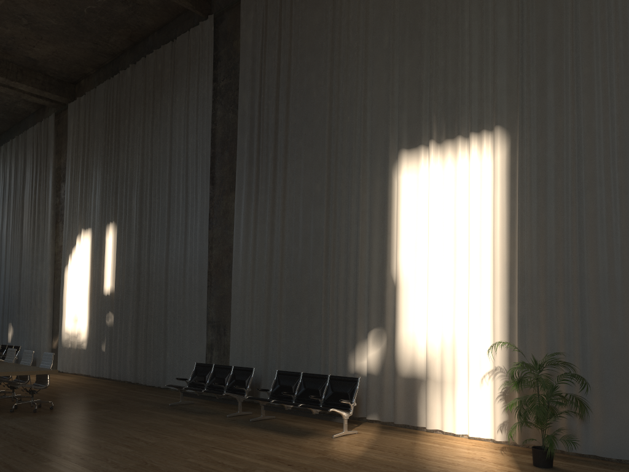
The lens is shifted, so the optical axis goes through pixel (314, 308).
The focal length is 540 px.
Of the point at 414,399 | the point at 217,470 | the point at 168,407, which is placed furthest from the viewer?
the point at 168,407

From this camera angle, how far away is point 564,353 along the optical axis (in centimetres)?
684

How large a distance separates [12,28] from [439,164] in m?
12.8

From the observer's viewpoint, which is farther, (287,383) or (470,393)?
(287,383)

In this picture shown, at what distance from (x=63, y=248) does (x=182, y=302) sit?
23.1 feet

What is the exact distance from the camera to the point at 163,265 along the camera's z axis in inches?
524

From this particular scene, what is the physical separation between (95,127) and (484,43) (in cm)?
1237

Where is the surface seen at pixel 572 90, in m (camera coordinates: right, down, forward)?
(3.32, -2.82, 6.95)

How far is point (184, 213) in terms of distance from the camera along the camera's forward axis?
41.7 ft

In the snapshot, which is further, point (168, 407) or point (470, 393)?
point (168, 407)

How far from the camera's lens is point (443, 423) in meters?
7.95

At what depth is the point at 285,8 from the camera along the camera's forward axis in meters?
10.6

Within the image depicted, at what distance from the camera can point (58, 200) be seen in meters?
18.1

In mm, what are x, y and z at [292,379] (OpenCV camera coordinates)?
(-375, 1180, 9041)

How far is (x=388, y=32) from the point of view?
8.96 metres

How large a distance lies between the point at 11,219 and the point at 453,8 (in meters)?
18.5

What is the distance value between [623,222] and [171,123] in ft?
34.5

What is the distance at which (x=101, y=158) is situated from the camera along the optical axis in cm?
1572

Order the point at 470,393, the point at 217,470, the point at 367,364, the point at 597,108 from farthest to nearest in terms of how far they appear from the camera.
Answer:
the point at 367,364, the point at 470,393, the point at 597,108, the point at 217,470

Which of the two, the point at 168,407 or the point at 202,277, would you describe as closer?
the point at 168,407

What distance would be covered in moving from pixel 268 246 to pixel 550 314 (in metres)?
5.55

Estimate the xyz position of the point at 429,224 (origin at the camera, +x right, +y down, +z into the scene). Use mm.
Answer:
(1745, -1278, 8180)

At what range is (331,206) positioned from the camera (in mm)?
9698
